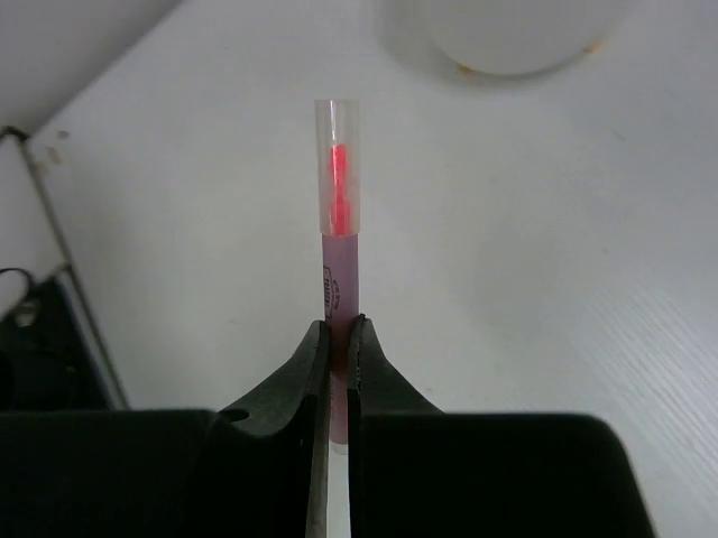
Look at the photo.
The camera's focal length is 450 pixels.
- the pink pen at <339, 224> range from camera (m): 0.132
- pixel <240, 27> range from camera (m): 0.427
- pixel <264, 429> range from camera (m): 0.063
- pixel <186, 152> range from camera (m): 0.411
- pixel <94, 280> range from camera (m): 0.409
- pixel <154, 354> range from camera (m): 0.371
